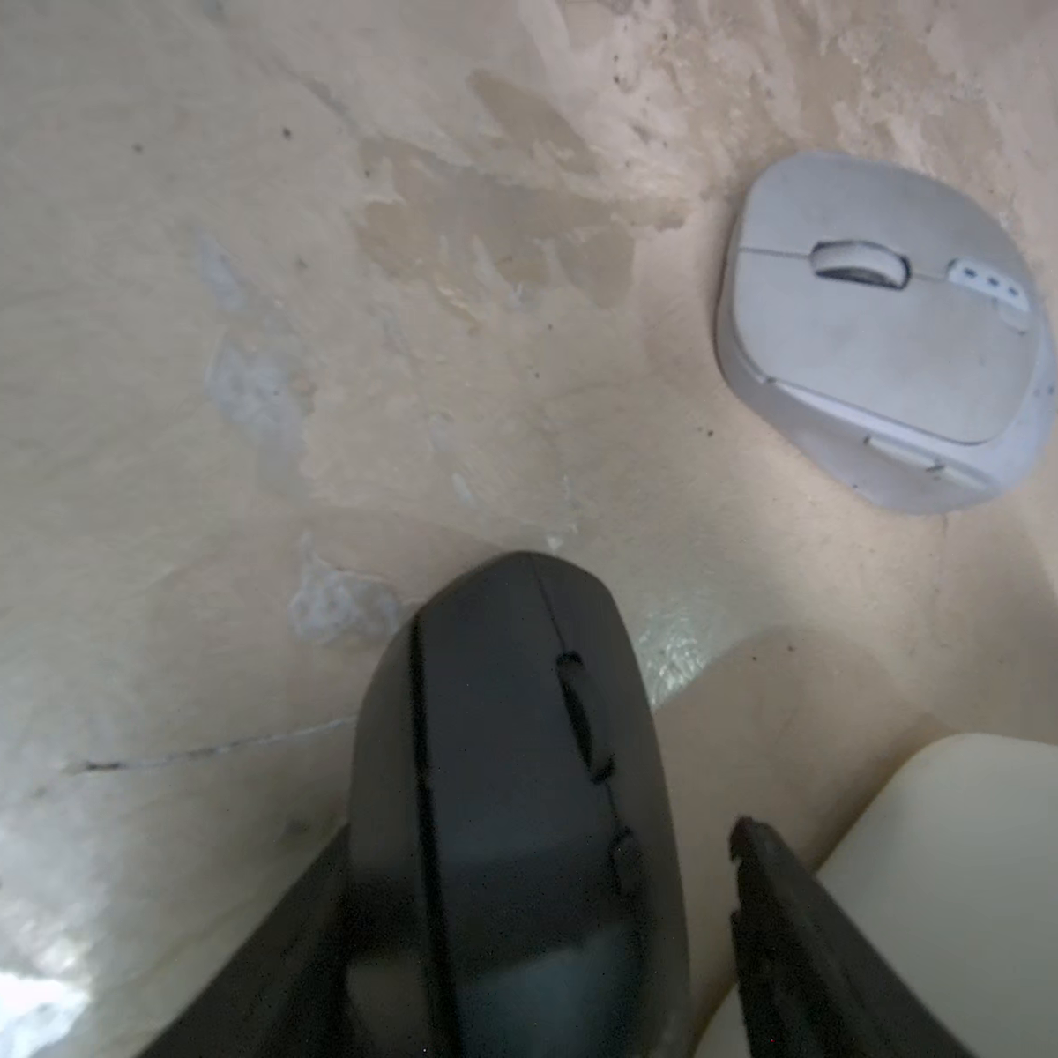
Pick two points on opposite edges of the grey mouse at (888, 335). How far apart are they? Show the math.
Actual span ≈ 8.1 cm
Edges: (722, 273), (1056, 398)
Span in the image = √((1056 - 722)² + (398 - 273)²) = 357 px
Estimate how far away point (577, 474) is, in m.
0.13
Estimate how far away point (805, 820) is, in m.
0.15
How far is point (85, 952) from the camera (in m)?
0.09
